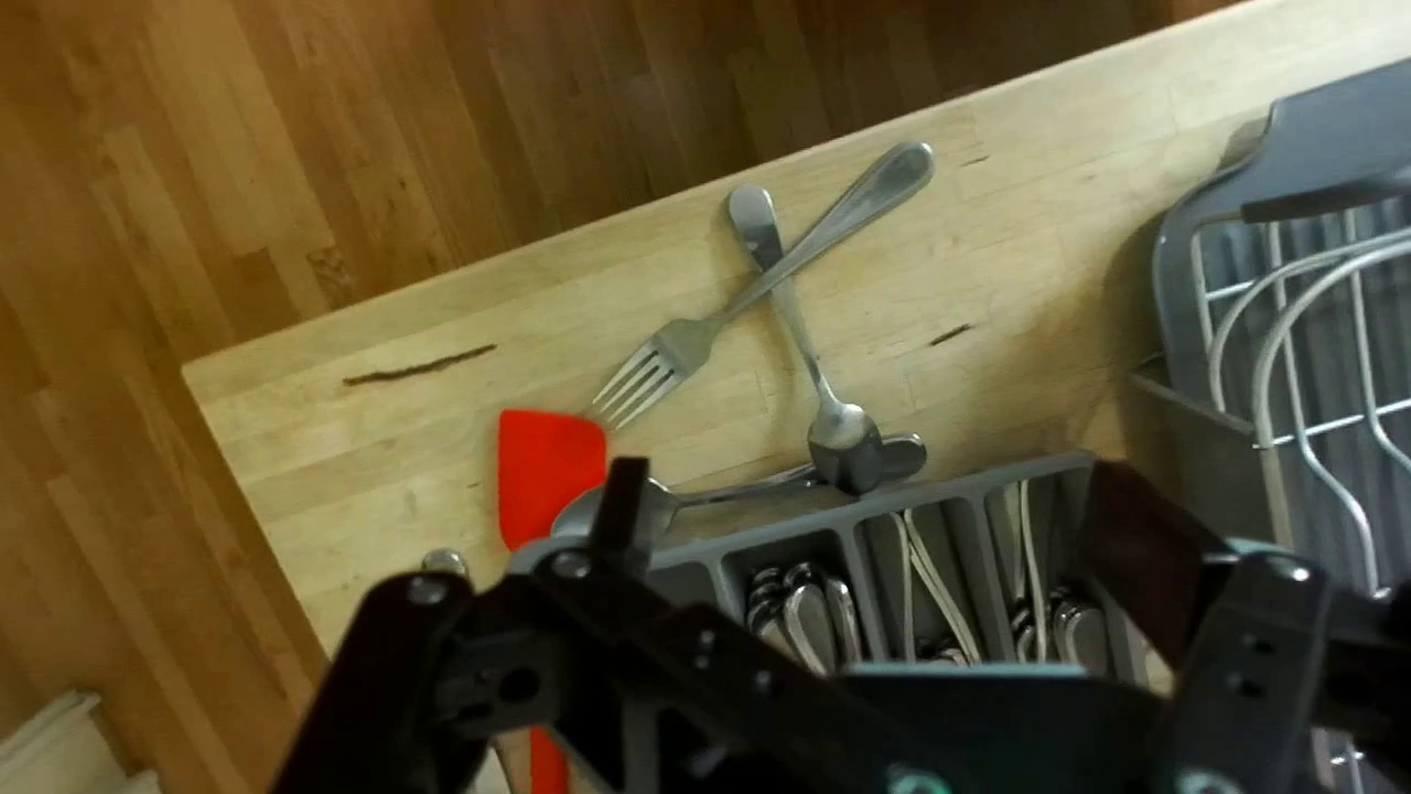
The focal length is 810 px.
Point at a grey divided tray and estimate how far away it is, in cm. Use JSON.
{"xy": [844, 536], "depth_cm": 37.9}
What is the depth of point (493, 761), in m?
0.467
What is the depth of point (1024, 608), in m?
0.409
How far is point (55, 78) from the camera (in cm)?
126.6
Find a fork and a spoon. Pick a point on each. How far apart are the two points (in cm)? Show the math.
Fork: at (674, 354), depth ≈ 40.2 cm
Spoon: at (844, 437), depth ≈ 40.3 cm
Offset in the image plane ≈ 9.5 cm
Depth offset = 40.3 − 40.2 = 0.1 cm
Total distance = √(offset in the image plane² + depth offset²) = √(9.5² + 0.1²) = 9.5 cm
